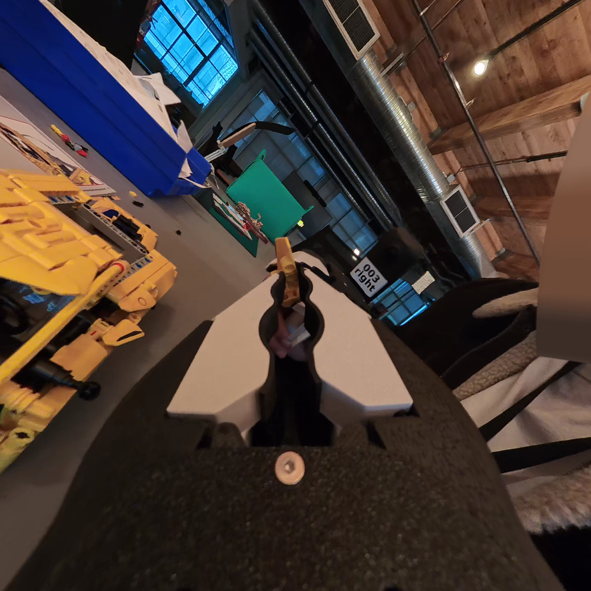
The partly built yellow car seen at (x=64, y=271) has a depth from the camera of 4in.
The blue bin seen at (x=95, y=105) and the spot at (x=538, y=125) sit about 132in from each other.
Along the optical axis, the spot at (x=110, y=45) lies beyond the spot at (x=85, y=23) by 6in.
From where the picture was taken, the blue bin seen at (x=95, y=105) is about 14in away.
The camera sees the spot at (x=530, y=192) at a depth of 129in.
